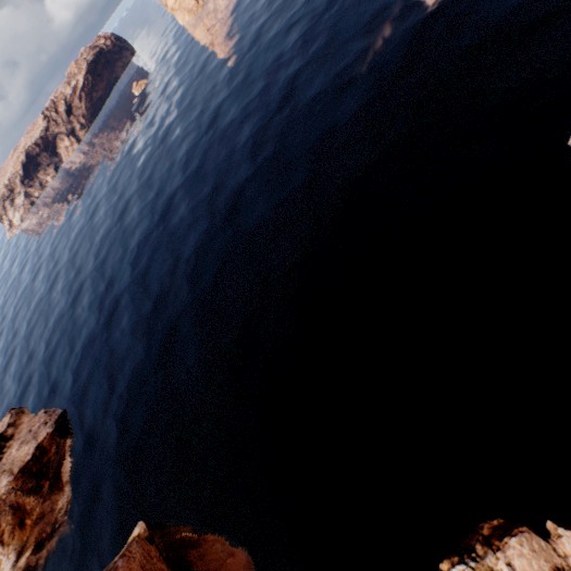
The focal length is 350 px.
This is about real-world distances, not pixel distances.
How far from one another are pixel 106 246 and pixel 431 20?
67981 millimetres

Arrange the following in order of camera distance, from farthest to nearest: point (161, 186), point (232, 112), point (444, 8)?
point (161, 186) → point (232, 112) → point (444, 8)

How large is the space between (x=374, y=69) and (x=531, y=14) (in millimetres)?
15685

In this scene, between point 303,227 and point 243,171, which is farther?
point 243,171

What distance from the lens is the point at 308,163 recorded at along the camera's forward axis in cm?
4163

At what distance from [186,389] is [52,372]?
132 ft

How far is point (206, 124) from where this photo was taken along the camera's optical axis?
67.5 metres

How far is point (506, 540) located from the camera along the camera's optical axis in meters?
16.6

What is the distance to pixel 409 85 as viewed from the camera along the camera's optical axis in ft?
119

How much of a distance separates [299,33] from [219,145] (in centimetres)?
2290

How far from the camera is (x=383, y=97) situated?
38.0m

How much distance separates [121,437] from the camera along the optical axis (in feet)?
138

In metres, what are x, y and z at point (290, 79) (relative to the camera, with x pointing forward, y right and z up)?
(53.39, 0.86, 31.46)

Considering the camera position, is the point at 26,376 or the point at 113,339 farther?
the point at 26,376

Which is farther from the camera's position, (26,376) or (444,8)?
(26,376)

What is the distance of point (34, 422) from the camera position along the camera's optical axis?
56.7 m

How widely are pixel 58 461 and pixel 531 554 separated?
5554 cm

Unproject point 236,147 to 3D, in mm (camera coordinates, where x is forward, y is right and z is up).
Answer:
(55357, -7711, 21853)

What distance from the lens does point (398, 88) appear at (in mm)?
37061

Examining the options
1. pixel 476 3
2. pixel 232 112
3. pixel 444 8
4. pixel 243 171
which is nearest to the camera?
pixel 476 3

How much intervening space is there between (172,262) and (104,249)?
97.8 ft

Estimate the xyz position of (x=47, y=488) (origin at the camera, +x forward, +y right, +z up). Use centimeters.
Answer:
(4780, -3216, -2747)

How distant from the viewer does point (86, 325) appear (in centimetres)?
6292
